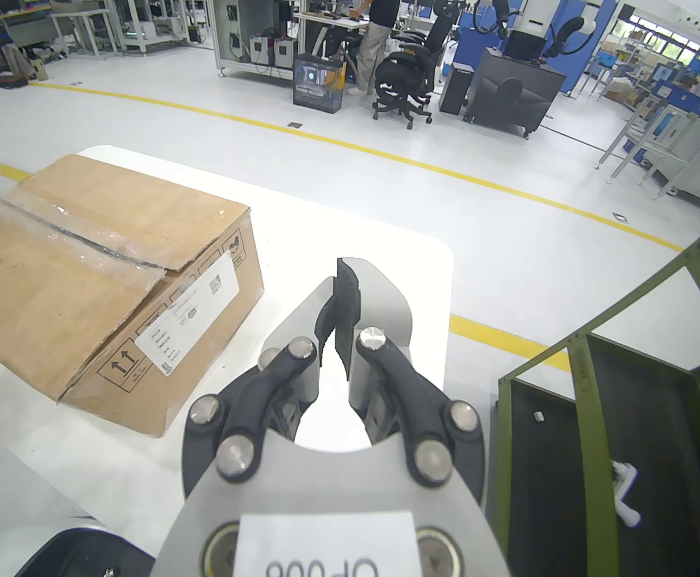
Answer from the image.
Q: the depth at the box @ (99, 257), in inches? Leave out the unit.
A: 9.5
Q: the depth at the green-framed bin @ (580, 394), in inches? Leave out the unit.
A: 22.1
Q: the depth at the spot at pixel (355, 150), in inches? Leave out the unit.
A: 85.4
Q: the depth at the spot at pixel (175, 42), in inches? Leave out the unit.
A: 154.3
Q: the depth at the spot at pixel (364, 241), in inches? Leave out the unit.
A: 21.1
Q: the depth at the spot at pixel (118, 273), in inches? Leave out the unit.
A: 9.2
